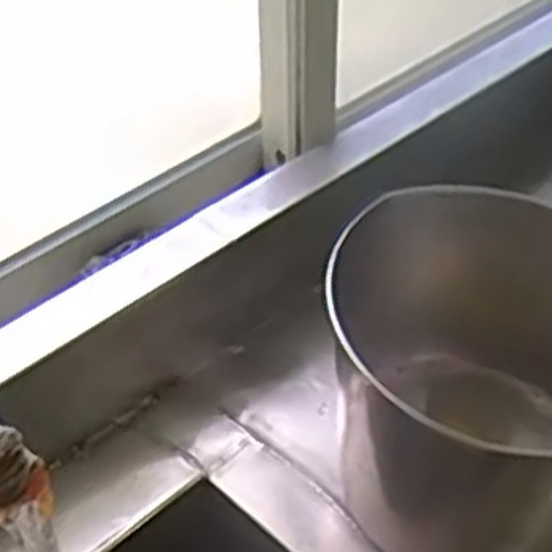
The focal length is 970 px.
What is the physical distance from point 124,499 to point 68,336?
0.145 meters

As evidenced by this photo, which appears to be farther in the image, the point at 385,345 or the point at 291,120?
the point at 291,120

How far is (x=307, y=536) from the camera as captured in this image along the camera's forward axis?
2.286 feet

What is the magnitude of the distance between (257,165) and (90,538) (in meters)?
0.404

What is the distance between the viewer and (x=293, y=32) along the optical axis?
841 mm

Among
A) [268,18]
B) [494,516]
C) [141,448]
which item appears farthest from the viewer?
[268,18]

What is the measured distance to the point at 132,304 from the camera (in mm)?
792

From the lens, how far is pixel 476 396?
74.4 centimetres

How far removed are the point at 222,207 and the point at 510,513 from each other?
329 mm

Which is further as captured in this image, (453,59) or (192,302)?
(453,59)

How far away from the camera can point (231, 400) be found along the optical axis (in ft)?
2.639

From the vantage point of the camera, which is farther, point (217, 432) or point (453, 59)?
point (453, 59)

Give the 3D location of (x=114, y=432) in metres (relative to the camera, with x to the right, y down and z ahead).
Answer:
(-0.124, 0.121, 0.750)

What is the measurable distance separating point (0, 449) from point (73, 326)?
1.014ft

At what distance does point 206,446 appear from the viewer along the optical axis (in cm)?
75.4

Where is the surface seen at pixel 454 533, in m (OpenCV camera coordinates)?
(0.124, 0.179, 0.676)

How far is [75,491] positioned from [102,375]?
0.108m

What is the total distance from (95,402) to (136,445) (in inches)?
2.91

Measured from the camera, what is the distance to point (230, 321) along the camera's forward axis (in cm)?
81.3

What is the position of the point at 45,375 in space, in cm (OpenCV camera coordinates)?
(-18.8, 8.1, 79.3)

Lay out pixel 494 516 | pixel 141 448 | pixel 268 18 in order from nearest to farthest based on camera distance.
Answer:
pixel 494 516
pixel 141 448
pixel 268 18

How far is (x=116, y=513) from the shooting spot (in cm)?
71.4

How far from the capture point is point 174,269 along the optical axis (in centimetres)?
79.8
